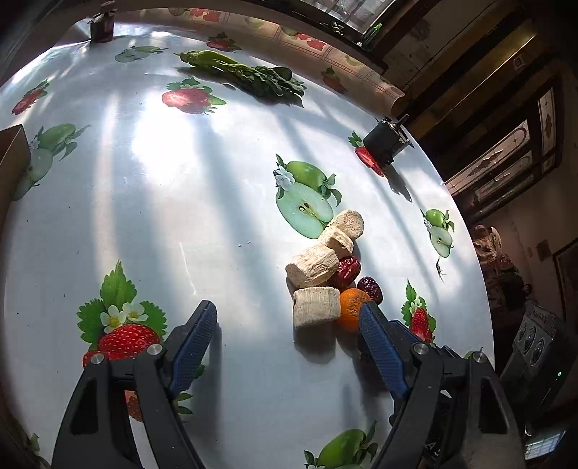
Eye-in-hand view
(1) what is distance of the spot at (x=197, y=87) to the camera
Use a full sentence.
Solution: The spot at (x=197, y=87) appears at a camera distance of 201 mm.
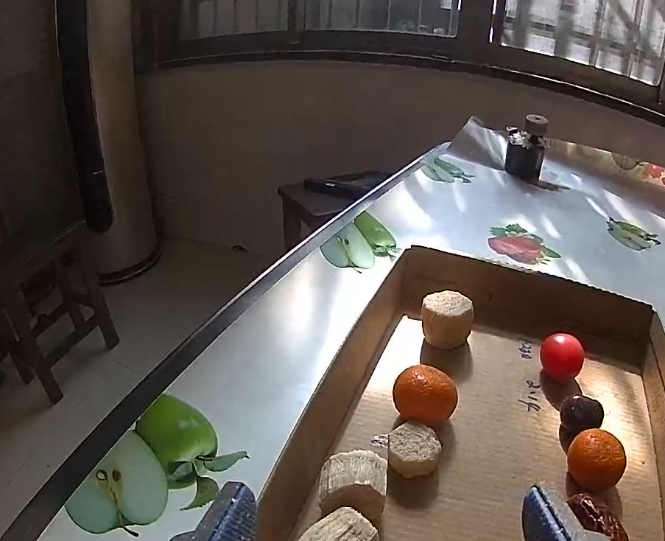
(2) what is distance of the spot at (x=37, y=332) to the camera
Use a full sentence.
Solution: The spot at (x=37, y=332) appears at a camera distance of 1408 mm.
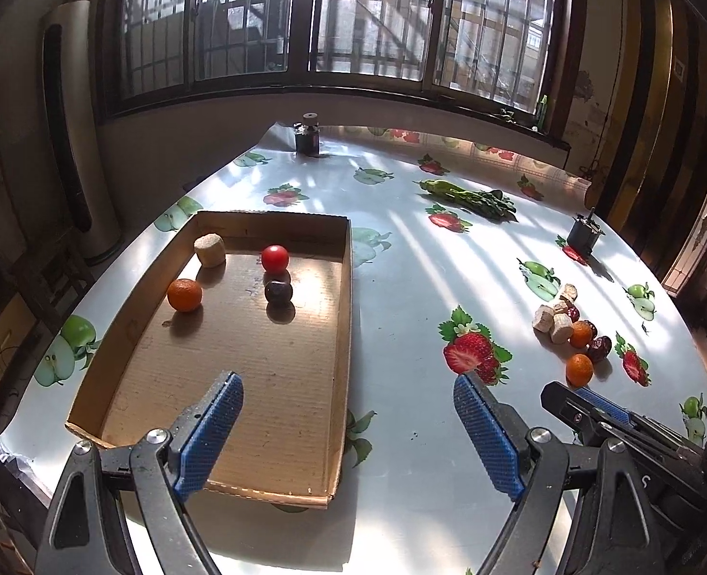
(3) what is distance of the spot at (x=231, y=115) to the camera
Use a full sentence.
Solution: The spot at (x=231, y=115) appears at a camera distance of 1161 mm.
